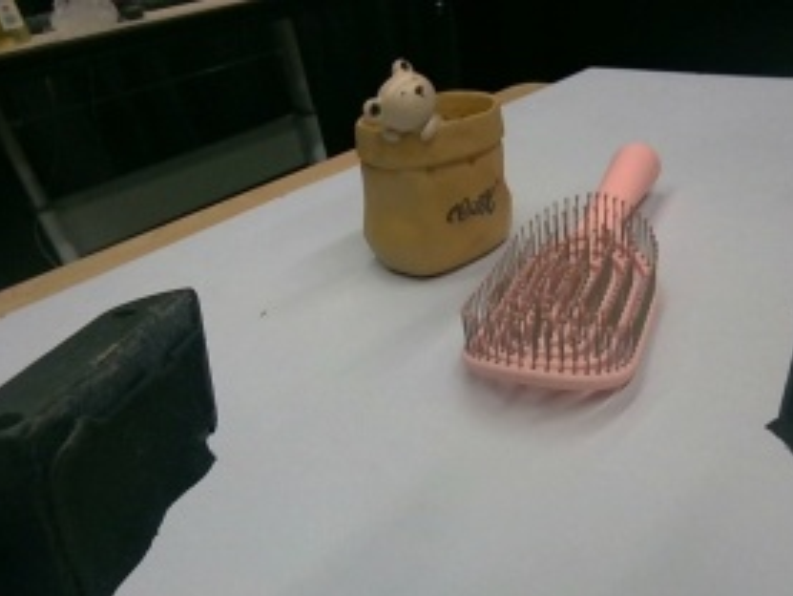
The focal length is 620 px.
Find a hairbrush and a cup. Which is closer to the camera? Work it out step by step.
Hairbrush: pixel (573, 287), depth ≈ 26.3 cm
Cup: pixel (439, 184), depth ≈ 30.8 cm
Depths: 26.3 < 30.8
Closer: hairbrush
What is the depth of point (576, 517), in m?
0.195
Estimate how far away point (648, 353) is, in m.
0.258
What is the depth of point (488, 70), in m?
1.528
